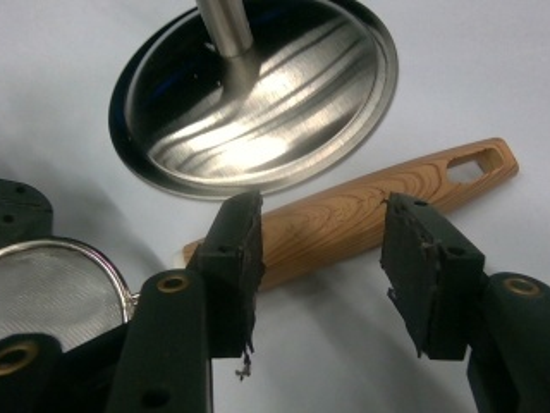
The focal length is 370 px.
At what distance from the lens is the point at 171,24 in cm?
22.1

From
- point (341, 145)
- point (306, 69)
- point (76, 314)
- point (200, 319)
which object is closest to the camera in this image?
point (200, 319)

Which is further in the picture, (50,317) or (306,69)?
(306,69)

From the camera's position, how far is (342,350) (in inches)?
4.73

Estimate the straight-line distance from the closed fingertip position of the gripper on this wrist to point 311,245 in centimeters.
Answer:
1.2

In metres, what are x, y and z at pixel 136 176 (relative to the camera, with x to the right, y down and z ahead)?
(-0.064, -0.014, 0.174)

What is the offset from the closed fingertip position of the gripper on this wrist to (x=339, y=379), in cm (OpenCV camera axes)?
(0.8, 4.8, 0.4)

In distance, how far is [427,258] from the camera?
0.074 m

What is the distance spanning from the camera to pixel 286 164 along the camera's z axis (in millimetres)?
157

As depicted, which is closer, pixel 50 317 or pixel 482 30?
pixel 50 317

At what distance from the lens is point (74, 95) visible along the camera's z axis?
0.216 metres

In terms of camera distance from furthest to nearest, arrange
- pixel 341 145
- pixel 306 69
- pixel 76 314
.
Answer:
pixel 306 69
pixel 341 145
pixel 76 314

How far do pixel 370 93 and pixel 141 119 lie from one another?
11.1 centimetres

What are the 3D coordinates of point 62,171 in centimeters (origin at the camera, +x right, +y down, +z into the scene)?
(-10.5, -1.7, 18.8)

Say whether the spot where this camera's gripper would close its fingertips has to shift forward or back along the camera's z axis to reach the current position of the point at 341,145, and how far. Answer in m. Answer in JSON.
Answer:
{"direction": "forward", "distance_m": 0.044}

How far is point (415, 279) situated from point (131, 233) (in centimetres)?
12.2

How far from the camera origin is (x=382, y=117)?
0.162m

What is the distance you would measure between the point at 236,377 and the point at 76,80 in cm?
19.5

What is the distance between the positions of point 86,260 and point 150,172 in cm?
7.0

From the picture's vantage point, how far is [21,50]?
0.827 ft

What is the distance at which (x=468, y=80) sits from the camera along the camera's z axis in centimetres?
16.3

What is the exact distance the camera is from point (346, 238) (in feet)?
0.391

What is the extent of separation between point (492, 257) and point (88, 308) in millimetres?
128

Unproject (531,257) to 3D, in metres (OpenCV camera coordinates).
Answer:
(0.086, 0.017, 0.121)

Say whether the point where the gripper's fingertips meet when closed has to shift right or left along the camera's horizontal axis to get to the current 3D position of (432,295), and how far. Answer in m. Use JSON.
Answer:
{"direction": "right", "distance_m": 0.018}

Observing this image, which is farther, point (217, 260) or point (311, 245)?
point (311, 245)

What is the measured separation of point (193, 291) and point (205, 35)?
0.572ft
